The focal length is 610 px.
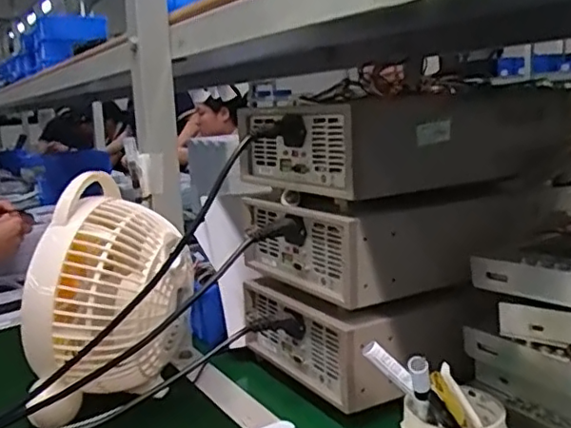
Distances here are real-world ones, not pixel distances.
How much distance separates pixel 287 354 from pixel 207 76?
854 mm

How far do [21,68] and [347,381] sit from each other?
4.590 ft

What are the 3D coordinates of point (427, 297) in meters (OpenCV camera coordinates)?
(0.143, 0.084, 0.623)

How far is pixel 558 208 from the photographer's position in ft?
2.347

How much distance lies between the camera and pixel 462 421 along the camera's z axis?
491 mm

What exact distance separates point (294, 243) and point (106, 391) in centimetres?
24.9

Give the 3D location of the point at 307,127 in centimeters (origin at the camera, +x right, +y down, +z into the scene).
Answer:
(2.2, -8.6, 61.2)

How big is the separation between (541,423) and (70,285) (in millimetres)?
453

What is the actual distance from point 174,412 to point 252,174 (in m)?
0.277

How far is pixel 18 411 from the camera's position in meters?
0.544

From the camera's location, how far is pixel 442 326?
627 mm

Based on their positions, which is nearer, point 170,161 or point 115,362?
point 115,362

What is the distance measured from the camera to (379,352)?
0.524 meters

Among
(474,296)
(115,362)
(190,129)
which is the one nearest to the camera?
(115,362)

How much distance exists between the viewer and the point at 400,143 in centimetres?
57.7

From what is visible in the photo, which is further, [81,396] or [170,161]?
[170,161]

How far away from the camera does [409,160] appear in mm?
584

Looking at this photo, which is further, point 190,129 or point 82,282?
point 190,129

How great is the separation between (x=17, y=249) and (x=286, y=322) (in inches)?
22.15

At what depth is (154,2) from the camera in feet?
2.355

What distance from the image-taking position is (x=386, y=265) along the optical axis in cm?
59.3

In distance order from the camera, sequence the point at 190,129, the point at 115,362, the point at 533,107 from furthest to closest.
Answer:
the point at 190,129 > the point at 533,107 > the point at 115,362

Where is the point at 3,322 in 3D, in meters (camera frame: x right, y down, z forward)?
(-0.418, 0.161, 0.881)
